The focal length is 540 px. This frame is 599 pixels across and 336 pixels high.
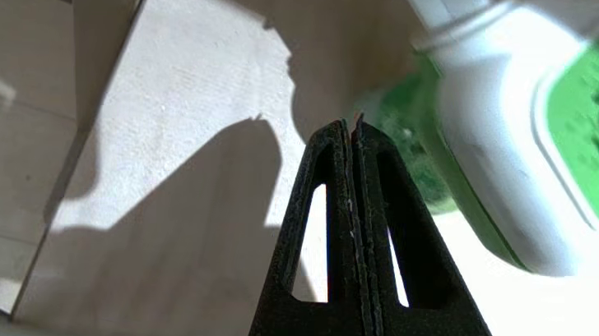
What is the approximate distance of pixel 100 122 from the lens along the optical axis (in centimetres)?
15.2

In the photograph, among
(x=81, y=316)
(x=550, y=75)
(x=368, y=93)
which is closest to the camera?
(x=550, y=75)

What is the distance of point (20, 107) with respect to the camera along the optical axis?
0.889 metres

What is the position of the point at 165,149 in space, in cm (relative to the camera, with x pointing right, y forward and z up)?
(-4.0, 15.8, 0.5)

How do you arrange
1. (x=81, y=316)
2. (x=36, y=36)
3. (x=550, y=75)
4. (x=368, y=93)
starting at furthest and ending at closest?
(x=36, y=36) > (x=368, y=93) > (x=81, y=316) > (x=550, y=75)

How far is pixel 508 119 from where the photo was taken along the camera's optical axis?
0.103 meters

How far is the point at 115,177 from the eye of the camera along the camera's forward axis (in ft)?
0.502

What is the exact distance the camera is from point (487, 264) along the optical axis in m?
0.204

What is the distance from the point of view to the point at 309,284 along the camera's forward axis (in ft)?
0.587

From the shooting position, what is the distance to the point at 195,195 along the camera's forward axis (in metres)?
0.161

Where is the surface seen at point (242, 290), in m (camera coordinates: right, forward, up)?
(-0.018, 0.167, -0.038)

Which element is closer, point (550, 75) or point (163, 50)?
point (550, 75)

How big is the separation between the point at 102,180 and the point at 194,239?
3.2 centimetres

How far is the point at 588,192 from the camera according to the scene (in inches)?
4.21

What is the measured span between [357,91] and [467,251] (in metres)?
0.074

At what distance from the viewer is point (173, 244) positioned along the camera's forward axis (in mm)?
159

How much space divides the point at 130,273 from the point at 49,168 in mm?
839

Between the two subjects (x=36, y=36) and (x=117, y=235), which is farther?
(x=36, y=36)

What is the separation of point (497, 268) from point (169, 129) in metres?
0.134

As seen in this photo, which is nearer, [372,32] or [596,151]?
[596,151]

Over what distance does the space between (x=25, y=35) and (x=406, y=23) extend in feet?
2.889

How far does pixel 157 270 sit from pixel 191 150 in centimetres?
3.7

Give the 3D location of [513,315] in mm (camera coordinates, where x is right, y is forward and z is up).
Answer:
(83, 208, -57)
